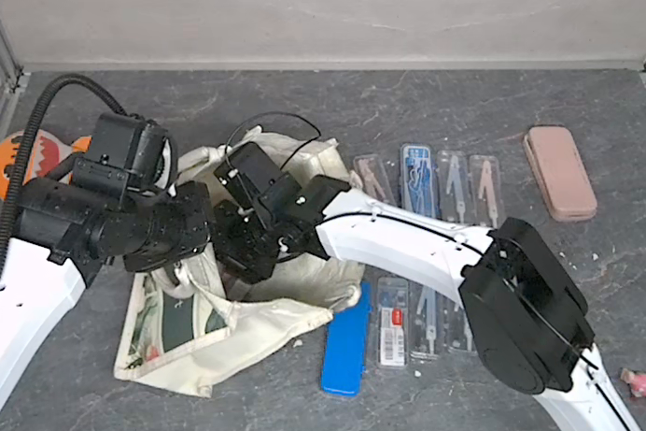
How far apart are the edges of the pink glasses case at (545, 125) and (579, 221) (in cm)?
16.5
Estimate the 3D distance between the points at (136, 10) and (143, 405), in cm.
63.8
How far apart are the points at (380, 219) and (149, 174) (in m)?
0.225
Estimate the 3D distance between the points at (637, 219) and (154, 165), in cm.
77.6
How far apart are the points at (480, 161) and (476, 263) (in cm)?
53.7
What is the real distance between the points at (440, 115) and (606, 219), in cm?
30.7
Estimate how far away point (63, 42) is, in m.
1.228
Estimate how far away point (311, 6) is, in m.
1.168
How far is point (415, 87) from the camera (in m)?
1.209
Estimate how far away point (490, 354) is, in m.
0.588
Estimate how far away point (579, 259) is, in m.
0.991
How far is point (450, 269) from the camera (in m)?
0.586
